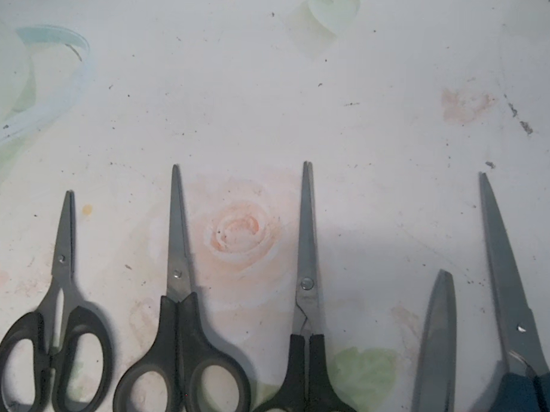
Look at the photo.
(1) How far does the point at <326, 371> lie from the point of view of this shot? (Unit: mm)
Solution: 187 mm
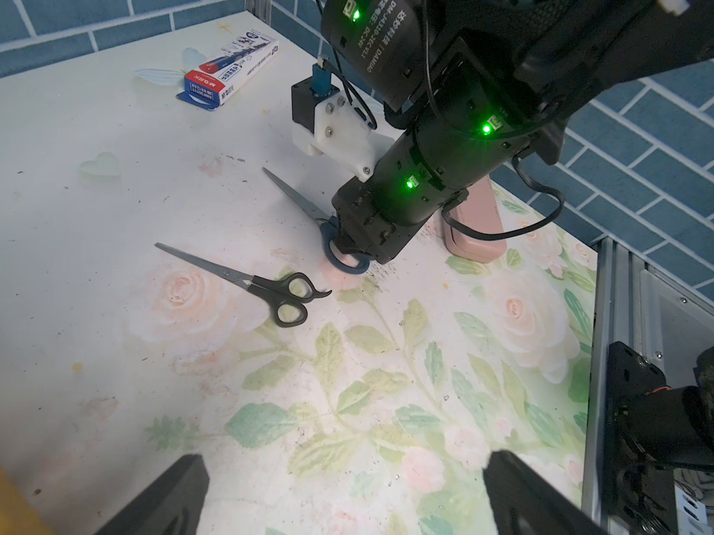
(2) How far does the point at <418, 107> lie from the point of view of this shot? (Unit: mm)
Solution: 187 mm
